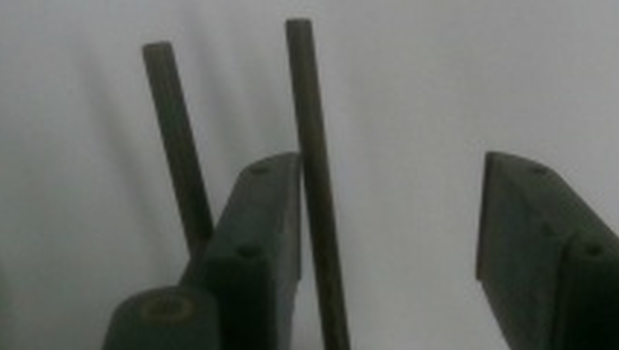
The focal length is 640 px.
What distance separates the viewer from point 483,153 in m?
0.157

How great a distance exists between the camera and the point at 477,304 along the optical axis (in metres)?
0.163

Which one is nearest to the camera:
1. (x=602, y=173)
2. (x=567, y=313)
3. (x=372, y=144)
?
(x=567, y=313)

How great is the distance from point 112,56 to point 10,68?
0.71 inches

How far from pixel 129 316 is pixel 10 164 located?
6.7cm

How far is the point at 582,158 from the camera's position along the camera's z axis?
168 millimetres

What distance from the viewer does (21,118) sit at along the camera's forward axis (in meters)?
0.119

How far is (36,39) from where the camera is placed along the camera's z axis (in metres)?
0.119

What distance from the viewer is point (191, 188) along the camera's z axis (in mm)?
129

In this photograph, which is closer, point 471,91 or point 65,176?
point 65,176

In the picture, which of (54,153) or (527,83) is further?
(527,83)

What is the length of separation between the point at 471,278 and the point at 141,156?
0.087m

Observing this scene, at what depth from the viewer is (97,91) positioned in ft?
0.406

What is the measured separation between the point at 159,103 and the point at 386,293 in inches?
2.75

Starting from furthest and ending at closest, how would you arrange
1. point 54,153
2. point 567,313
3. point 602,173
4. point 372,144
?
point 602,173, point 372,144, point 54,153, point 567,313

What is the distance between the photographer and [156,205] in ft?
0.429

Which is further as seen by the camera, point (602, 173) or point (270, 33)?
point (602, 173)

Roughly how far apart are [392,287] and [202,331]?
0.310ft

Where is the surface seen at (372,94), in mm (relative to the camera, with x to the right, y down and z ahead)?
(14, -18, 144)

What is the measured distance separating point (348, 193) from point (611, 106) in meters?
0.080

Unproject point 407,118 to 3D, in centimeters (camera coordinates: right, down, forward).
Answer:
(2.3, -1.3, 14.8)

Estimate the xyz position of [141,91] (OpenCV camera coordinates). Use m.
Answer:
(-0.033, -0.016, 0.127)

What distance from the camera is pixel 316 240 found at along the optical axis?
0.135 metres
